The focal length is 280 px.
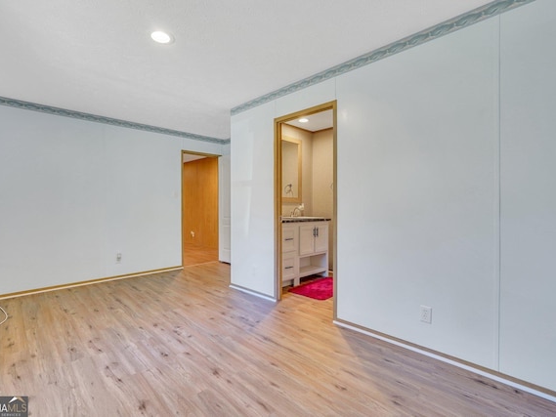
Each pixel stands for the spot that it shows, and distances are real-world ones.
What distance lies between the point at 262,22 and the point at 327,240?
3.27m

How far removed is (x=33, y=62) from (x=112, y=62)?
0.73m

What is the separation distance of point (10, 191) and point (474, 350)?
202 inches

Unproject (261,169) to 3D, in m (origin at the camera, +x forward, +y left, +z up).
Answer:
(3.52, 0.21, 0.50)

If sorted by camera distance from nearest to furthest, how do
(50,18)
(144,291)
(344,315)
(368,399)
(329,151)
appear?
(368,399), (50,18), (344,315), (144,291), (329,151)

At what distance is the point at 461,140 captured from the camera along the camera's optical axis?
6.44ft

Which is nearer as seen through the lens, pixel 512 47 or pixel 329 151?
pixel 512 47

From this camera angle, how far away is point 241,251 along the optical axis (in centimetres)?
379

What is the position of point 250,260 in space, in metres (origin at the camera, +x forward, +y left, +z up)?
(3.68, 0.36, -0.69)

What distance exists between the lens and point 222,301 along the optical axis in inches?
133

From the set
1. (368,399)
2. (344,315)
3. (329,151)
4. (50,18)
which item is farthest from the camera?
(329,151)

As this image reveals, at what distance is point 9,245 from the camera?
11.5 feet

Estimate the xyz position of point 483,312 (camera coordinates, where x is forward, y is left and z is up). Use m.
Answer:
(1.87, -1.39, -0.71)

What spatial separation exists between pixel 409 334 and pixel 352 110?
1991 mm

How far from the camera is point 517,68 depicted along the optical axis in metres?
1.74

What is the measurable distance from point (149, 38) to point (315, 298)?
3.18 meters

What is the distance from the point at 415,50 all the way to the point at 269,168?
74.0 inches

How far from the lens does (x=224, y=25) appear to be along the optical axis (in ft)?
6.80

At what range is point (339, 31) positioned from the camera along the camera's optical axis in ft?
7.05

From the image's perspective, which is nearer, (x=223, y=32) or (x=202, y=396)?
(x=202, y=396)

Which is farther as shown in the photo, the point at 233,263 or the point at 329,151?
the point at 329,151

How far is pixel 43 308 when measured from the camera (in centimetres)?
316

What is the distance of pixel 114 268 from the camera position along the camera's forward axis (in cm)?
437
